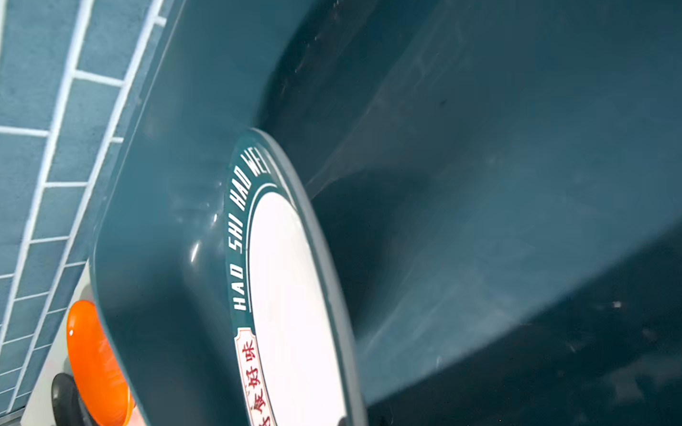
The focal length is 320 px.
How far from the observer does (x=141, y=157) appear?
0.205 m

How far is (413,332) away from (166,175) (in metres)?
0.182

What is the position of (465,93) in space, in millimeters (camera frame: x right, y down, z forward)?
(58, -51, 152)

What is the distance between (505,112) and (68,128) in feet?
1.174

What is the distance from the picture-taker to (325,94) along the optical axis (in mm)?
196

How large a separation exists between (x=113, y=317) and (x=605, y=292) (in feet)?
0.944

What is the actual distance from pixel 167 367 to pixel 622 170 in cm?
28.0

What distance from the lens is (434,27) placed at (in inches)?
6.22

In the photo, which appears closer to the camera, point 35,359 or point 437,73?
point 437,73

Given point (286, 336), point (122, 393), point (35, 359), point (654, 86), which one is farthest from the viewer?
point (35, 359)

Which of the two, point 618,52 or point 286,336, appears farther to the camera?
point 286,336

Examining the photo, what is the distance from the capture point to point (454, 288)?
15.8 centimetres

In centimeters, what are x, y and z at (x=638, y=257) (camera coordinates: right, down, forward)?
(11.6, 1.6, 11.8)

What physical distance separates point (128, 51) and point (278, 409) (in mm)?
291

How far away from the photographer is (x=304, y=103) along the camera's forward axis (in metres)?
0.205

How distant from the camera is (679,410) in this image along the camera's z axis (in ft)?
0.361

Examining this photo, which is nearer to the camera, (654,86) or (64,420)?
(654,86)

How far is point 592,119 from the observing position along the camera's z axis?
0.126 meters

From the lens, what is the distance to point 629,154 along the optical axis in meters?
0.120

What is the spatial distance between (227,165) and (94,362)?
353mm

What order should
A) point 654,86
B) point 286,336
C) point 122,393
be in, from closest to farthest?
1. point 654,86
2. point 286,336
3. point 122,393

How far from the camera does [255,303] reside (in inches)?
7.76

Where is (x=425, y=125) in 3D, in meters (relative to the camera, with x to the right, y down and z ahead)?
(0.042, -0.040, 0.163)
